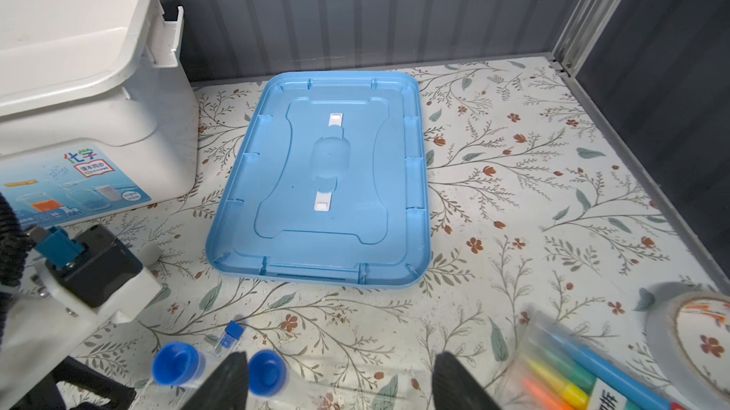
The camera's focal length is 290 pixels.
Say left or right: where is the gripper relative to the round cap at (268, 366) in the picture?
right
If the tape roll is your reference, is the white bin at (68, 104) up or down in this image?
up
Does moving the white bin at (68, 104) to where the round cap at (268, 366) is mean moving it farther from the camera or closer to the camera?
closer
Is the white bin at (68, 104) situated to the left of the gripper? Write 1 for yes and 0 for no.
1
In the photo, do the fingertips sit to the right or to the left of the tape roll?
left
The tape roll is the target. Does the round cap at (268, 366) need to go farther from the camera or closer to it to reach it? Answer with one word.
farther
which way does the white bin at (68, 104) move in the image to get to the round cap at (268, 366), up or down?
down
